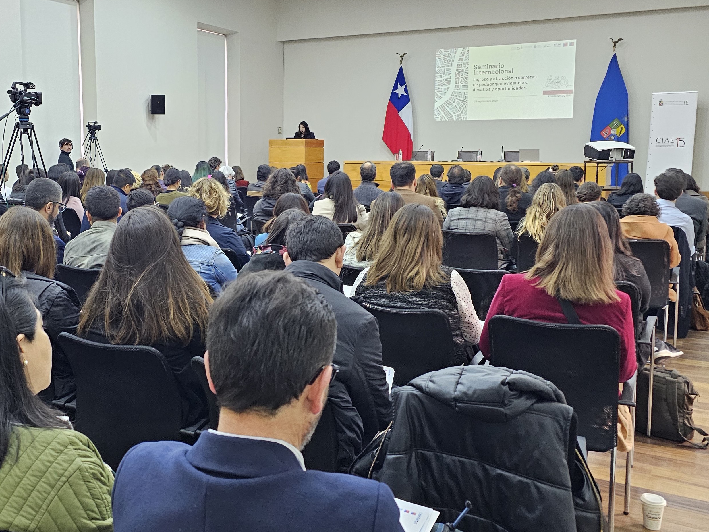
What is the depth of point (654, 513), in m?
3.041
